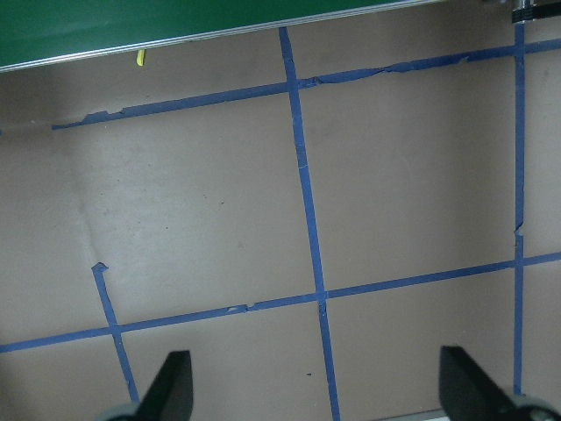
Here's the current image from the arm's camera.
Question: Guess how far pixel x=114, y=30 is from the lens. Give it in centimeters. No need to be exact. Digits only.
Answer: 33

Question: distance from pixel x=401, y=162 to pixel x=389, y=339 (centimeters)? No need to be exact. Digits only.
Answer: 22

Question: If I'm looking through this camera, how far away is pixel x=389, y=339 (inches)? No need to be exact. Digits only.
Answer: 20

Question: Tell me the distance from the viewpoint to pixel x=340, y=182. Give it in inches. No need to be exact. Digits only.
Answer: 18

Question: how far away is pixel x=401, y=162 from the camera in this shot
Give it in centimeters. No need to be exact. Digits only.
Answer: 45

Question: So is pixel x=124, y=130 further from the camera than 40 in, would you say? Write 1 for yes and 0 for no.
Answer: 0

